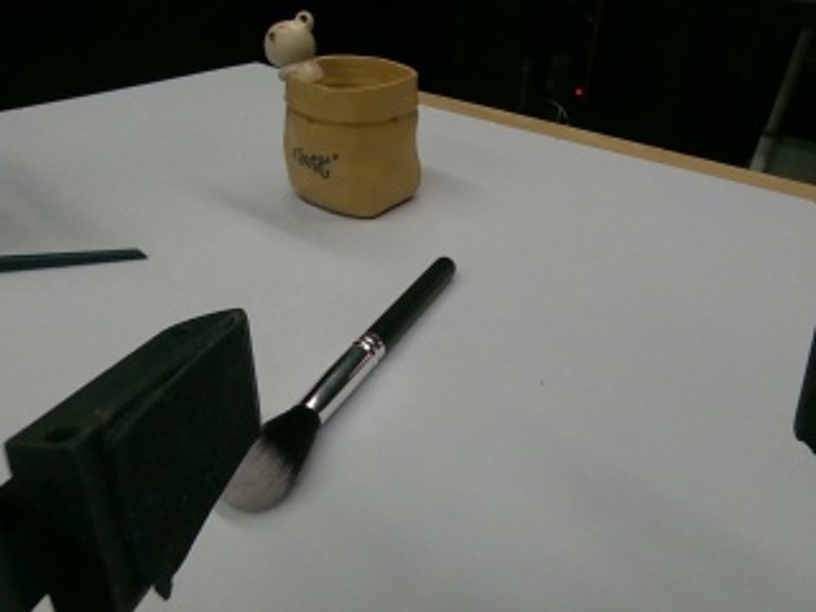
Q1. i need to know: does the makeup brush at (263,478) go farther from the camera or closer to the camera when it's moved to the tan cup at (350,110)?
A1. farther

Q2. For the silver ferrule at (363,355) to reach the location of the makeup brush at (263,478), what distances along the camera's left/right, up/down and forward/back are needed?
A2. 0.020 metres left, then 0.032 metres down, then 0.050 metres back

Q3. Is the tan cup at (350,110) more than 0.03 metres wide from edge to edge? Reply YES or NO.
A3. YES

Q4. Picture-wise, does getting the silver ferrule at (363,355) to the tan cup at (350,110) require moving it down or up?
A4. up

